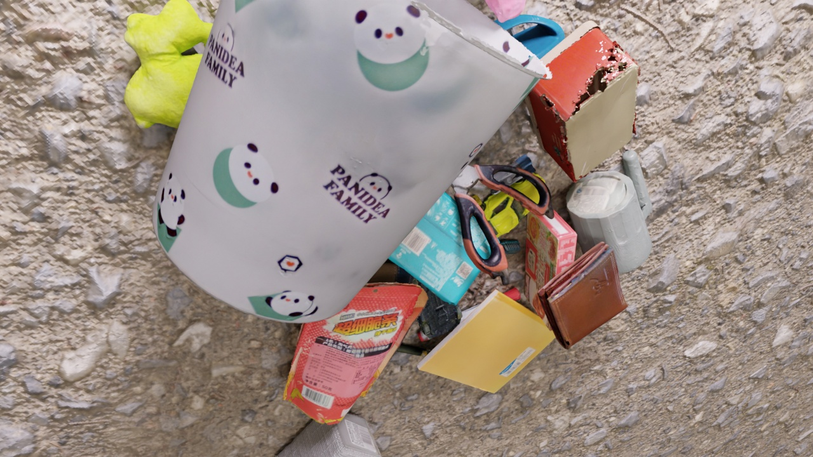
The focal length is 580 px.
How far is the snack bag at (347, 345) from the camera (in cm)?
66.0
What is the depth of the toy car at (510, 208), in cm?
67.5
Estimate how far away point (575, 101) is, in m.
0.53
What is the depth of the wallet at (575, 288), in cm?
69.6
